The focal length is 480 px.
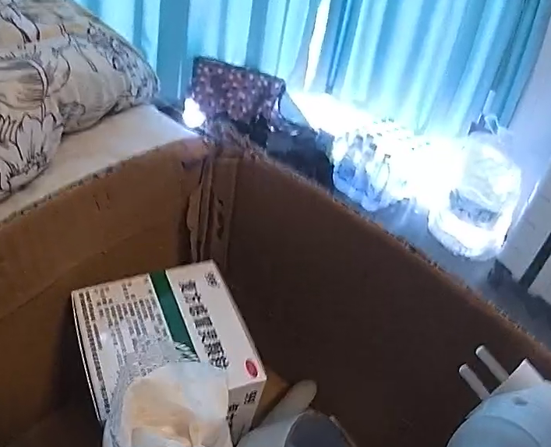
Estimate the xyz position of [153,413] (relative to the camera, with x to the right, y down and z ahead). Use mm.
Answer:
(-30, 47, 111)

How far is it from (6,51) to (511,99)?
69.84 inches

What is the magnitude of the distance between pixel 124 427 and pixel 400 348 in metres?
0.167

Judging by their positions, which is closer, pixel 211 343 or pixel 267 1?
pixel 211 343

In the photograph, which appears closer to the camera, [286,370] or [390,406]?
[390,406]

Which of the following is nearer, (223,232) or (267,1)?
(223,232)

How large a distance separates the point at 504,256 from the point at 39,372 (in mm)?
1579

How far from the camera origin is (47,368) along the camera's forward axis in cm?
23.4

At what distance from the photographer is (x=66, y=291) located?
0.222 meters

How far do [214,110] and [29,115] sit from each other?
4.798 feet

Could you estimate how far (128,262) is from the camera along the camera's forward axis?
253mm

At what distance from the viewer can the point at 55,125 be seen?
0.425 m

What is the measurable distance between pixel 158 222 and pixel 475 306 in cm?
16.6

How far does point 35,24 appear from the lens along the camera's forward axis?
479 mm

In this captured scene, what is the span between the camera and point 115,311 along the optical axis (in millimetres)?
217

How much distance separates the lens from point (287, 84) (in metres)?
2.206

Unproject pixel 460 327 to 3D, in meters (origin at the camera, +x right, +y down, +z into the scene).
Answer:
(0.087, 0.043, 0.208)

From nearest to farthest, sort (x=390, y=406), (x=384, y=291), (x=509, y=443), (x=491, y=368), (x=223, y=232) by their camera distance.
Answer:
1. (x=509, y=443)
2. (x=491, y=368)
3. (x=384, y=291)
4. (x=390, y=406)
5. (x=223, y=232)

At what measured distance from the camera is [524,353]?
190 millimetres

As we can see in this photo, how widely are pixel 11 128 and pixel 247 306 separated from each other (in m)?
0.265

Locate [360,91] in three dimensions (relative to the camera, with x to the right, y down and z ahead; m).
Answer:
(0.412, -0.632, 2.199)

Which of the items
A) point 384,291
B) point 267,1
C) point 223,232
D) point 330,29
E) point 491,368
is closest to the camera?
point 491,368

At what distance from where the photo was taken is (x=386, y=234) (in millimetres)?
220
